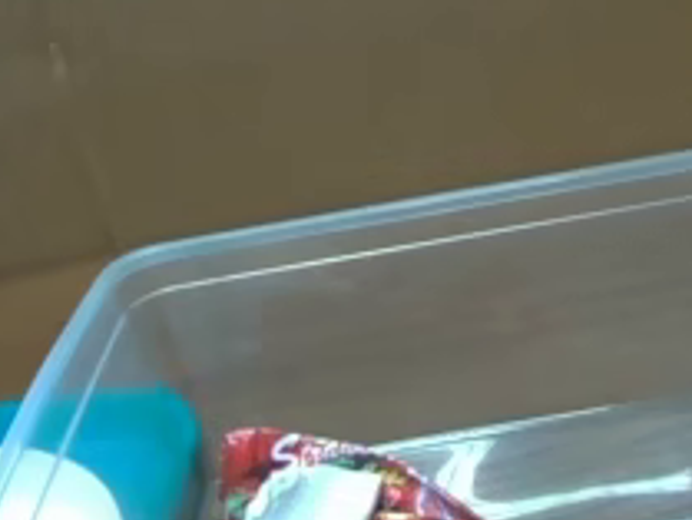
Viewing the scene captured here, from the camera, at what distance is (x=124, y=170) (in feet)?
2.083

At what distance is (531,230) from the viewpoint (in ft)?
1.280

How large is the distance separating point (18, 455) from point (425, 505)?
0.409ft

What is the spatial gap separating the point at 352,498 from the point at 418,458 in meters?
0.079

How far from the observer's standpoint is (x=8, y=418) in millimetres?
481

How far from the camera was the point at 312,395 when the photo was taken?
421 mm

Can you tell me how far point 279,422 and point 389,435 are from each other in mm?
43

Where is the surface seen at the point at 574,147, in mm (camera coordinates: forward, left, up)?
(629, -138, 67)

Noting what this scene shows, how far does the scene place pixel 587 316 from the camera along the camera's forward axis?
0.404 m

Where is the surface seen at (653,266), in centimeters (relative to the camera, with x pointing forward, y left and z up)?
(39.5, -11.7, -0.2)

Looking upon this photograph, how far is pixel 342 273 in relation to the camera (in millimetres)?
398

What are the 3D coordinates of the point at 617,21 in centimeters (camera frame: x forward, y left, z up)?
(59.5, -15.6, 13.6)

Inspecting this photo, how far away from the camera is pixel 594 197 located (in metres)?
0.385

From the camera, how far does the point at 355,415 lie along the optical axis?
42.5 cm

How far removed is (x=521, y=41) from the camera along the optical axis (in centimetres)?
60.1
